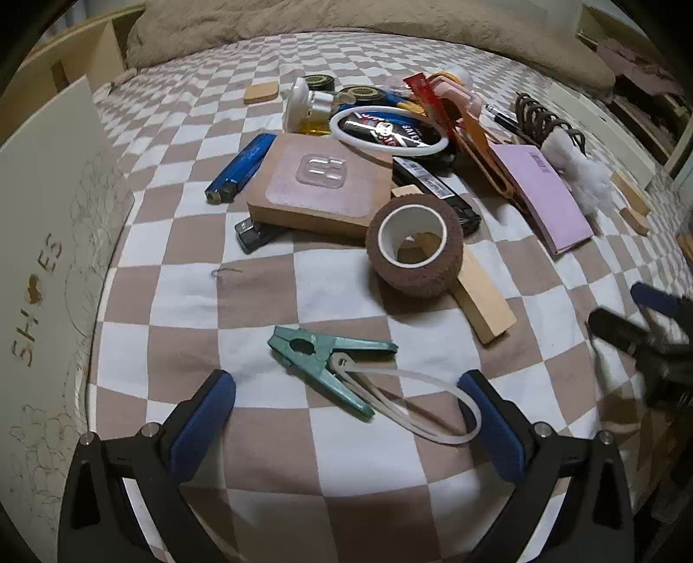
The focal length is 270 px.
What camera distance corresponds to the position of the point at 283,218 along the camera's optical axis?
129mm

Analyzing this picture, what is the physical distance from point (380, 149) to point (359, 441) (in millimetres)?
148

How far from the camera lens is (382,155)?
0.466 ft

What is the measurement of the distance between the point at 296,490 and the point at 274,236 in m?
0.122

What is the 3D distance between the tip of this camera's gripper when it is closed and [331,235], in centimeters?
6.8

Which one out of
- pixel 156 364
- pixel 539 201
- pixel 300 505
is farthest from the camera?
pixel 539 201

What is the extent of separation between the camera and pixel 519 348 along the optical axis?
0.109 meters

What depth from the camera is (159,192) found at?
158mm

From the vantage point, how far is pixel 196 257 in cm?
13.0

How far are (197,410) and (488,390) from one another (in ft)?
0.344

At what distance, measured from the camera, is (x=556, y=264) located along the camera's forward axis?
13.3 centimetres

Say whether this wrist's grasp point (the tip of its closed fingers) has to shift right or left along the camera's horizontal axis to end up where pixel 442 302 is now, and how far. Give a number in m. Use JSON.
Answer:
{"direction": "right", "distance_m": 0.047}

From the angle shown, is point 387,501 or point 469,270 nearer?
point 387,501

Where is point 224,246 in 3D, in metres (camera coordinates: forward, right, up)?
(0.134, -0.065, 0.028)

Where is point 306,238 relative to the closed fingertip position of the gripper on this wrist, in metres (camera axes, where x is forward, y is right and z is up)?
(0.005, -0.019, 0.065)

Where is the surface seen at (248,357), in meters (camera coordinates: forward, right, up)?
(0.105, -0.040, -0.026)

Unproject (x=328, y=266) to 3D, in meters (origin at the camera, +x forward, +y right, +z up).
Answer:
(0.128, -0.007, 0.015)

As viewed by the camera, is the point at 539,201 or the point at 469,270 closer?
the point at 469,270

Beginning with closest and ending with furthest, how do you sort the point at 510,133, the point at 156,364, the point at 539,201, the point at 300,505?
the point at 300,505, the point at 156,364, the point at 539,201, the point at 510,133

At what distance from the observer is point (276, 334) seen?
0.105 meters

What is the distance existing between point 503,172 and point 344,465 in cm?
20.2

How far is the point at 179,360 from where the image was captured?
10.3 cm

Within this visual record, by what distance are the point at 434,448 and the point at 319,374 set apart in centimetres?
5.5

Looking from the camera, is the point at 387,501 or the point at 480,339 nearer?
the point at 387,501

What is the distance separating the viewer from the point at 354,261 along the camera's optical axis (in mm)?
130

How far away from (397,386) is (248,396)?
6.1cm

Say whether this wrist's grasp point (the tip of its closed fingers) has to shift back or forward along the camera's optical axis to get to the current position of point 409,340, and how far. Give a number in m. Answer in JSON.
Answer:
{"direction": "back", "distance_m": 0.019}
